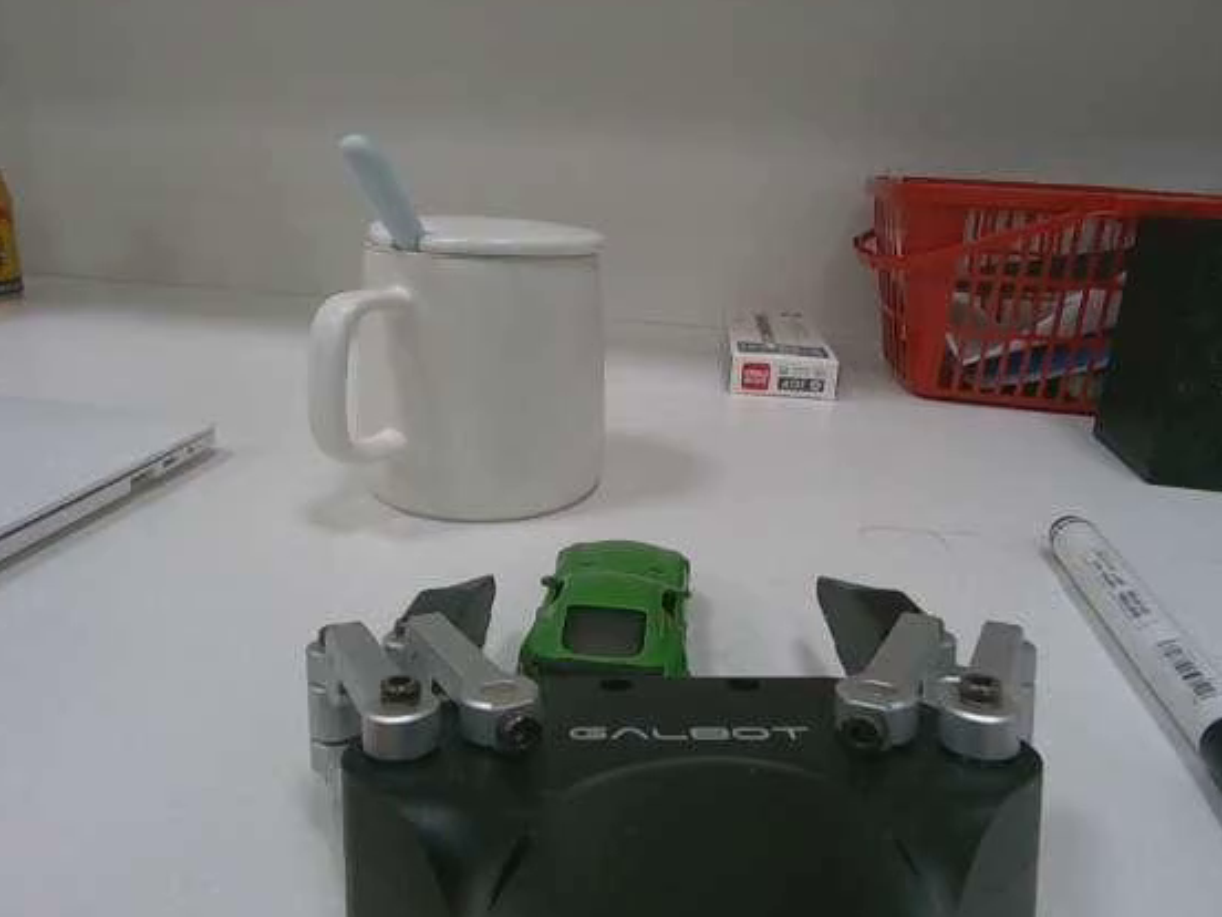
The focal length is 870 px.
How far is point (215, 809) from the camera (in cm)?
16.4
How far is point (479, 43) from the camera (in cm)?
61.9
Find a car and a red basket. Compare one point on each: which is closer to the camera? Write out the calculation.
Car: pixel (614, 608), depth ≈ 19.7 cm
Red basket: pixel (997, 273), depth ≈ 44.0 cm
Comparison: 19.7 < 44.0
Closer to the camera: car
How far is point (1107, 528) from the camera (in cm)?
31.8
